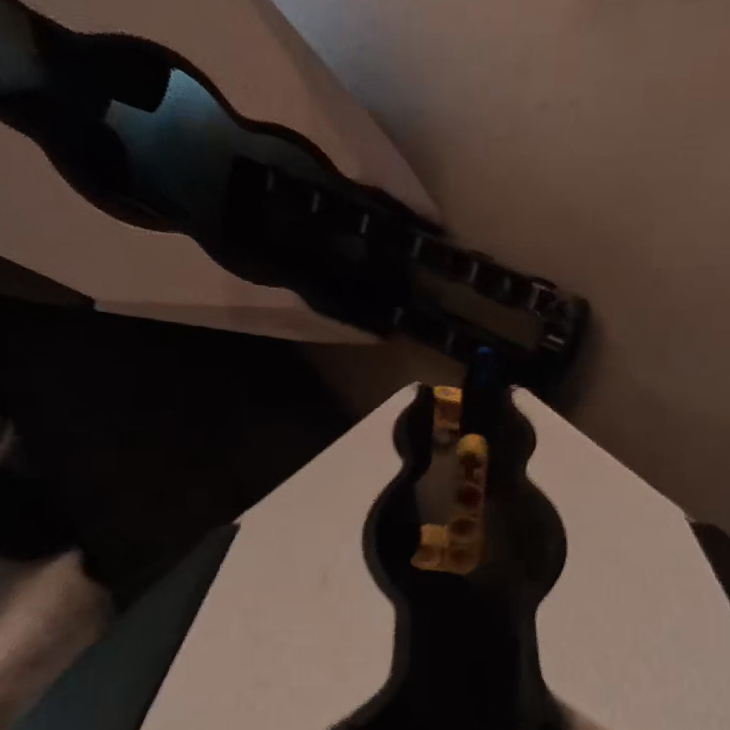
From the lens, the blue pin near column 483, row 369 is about 0.15 m away.
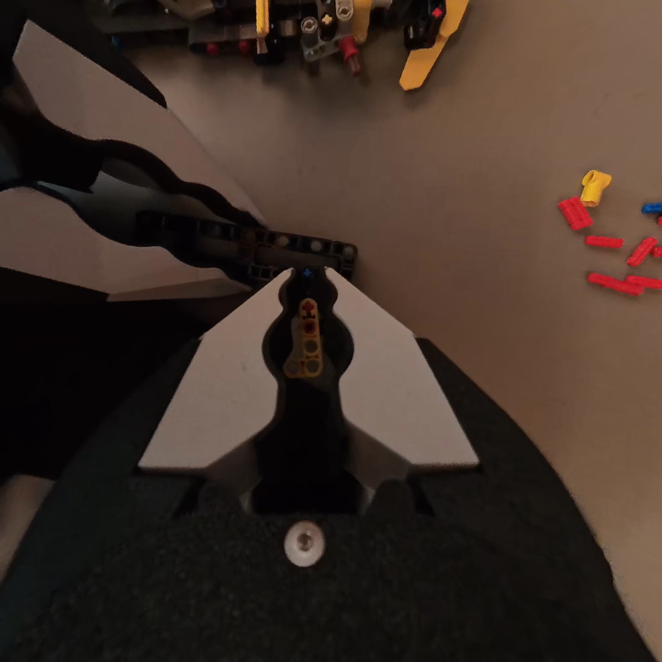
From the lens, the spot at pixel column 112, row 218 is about 0.16 m away.
